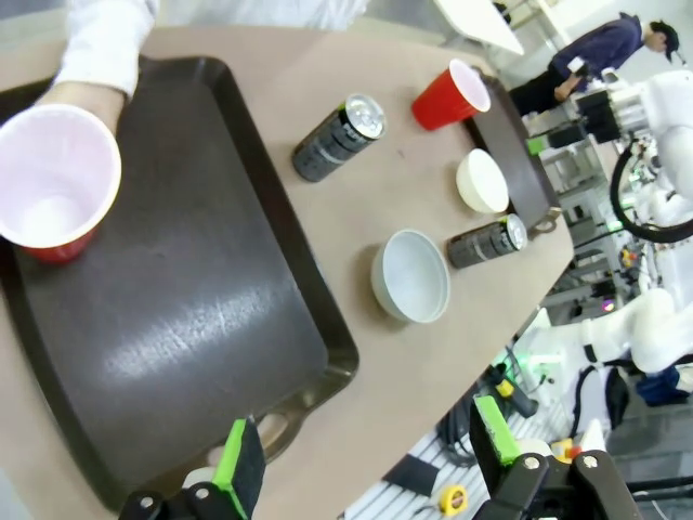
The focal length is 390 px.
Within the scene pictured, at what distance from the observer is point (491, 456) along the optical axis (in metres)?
0.10

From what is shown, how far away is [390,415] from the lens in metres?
0.44

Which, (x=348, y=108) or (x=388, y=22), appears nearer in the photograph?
(x=348, y=108)

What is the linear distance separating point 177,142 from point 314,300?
0.21 metres

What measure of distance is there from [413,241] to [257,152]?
8.49 inches

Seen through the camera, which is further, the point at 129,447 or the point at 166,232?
the point at 166,232

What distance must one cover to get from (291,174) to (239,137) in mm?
75

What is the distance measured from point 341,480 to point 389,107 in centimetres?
53.1

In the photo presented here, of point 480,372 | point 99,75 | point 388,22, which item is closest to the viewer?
point 99,75

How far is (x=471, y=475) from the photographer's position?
2.315 feet

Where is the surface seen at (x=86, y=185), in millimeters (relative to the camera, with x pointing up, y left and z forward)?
(63, 204, 257)

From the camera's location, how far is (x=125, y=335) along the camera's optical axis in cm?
28.6

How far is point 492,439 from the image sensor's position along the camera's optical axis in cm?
10.0

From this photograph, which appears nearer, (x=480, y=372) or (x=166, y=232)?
(x=166, y=232)

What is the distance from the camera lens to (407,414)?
453 millimetres

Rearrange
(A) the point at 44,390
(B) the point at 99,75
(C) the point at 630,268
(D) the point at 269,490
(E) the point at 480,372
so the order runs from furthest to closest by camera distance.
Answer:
(C) the point at 630,268, (E) the point at 480,372, (D) the point at 269,490, (B) the point at 99,75, (A) the point at 44,390

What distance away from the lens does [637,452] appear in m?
2.79

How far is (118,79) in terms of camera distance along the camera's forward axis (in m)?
0.26

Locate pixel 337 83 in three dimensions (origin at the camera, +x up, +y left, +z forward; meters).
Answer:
(0.265, 0.013, 0.531)

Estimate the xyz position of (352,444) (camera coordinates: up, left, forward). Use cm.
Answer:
(-19.3, -0.7, 39.6)

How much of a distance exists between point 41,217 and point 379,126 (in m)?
0.33

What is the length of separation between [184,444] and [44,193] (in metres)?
0.24

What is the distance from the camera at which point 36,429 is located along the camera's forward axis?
0.713 ft
